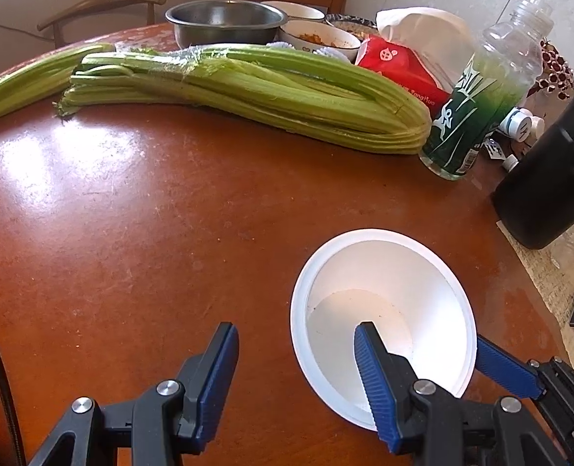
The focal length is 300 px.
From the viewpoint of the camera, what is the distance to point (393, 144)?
27.6 cm

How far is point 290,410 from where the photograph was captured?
152 mm

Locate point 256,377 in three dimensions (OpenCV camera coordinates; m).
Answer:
(-0.018, 0.084, 0.160)

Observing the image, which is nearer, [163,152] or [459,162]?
[163,152]

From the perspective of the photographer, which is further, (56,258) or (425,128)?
(425,128)

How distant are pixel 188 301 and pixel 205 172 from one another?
0.363ft

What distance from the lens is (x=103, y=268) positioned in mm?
176

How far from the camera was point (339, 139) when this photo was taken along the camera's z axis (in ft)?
0.912

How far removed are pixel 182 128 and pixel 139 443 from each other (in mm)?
268

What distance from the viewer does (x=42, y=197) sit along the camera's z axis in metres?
0.194

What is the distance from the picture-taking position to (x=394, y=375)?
0.081 m

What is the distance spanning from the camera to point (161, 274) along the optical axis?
7.22 inches

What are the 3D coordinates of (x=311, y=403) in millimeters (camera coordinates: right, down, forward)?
(14, 100, 156)

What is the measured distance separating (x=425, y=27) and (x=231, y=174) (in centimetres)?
28.8

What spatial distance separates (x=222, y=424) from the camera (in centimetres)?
14.1

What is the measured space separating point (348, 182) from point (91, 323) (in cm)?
23.2

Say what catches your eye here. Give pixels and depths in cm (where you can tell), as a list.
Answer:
- steel bowl (224, 22)
- green bottle (474, 115): 23.4 cm
- red tissue pack (396, 66): 29.4 cm
- white plastic bowl (381, 297): 18.4 cm
- round brown table (106, 252): 18.3 cm

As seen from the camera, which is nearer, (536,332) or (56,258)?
(56,258)
